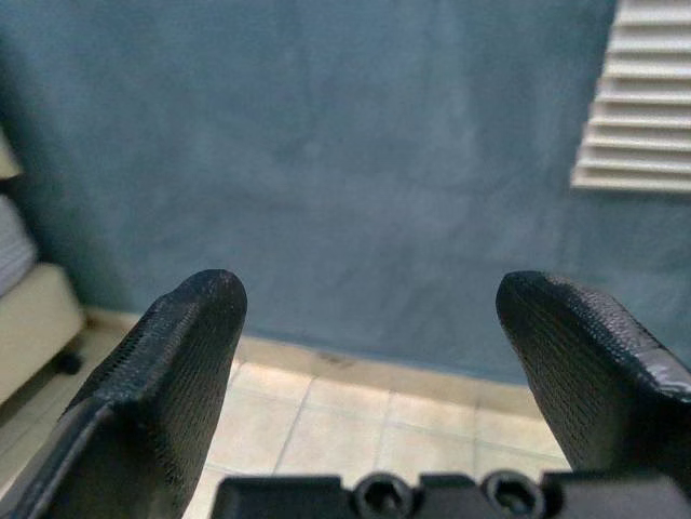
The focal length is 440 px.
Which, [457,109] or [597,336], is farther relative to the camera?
[457,109]

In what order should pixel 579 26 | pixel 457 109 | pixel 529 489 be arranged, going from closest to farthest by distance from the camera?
pixel 529 489 < pixel 579 26 < pixel 457 109

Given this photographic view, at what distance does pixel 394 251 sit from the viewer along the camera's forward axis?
0.774 metres

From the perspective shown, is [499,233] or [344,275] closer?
[499,233]

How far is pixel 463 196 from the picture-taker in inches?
27.03

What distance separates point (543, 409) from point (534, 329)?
1.5cm

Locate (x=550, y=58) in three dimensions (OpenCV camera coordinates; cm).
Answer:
(25.9, -24.7, 55.3)

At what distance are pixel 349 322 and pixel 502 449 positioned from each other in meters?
0.387

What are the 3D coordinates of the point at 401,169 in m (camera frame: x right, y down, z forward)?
(0.086, -0.133, 0.687)

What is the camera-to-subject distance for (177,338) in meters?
0.068

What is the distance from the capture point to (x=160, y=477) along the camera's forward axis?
0.065 metres

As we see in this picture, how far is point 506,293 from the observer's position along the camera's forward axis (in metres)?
0.100

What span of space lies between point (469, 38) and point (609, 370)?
0.595 metres

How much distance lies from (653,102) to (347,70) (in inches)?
15.39

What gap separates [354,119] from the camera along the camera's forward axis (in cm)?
66.0

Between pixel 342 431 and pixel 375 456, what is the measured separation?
0.269ft

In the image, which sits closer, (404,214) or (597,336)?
(597,336)

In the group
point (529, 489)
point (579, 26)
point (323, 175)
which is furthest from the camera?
point (323, 175)

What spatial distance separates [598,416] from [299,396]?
0.947 m

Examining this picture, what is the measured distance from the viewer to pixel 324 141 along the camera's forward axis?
69.1cm

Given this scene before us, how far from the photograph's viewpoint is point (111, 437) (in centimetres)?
5.7

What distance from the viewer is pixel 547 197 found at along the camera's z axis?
65.2 cm

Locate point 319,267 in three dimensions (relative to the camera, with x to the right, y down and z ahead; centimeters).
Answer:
(-5.1, 2.5, 83.6)
